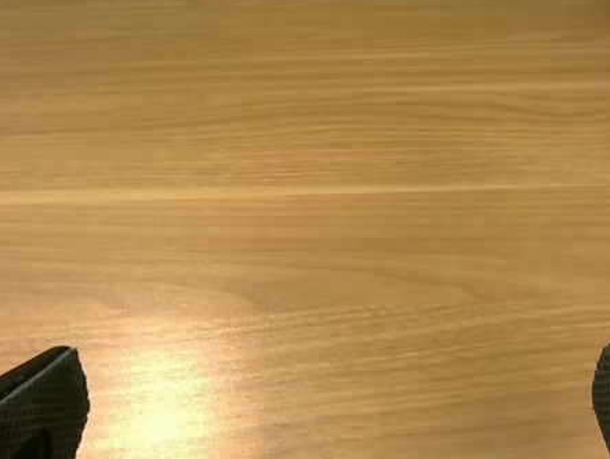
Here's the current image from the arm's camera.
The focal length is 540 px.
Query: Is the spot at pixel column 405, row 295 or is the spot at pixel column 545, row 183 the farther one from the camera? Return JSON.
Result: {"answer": "spot at pixel column 545, row 183"}
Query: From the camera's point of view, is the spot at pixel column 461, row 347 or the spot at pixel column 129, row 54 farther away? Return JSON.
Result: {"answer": "spot at pixel column 129, row 54"}
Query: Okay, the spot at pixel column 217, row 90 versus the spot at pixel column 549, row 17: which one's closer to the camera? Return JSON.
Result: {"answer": "spot at pixel column 217, row 90"}
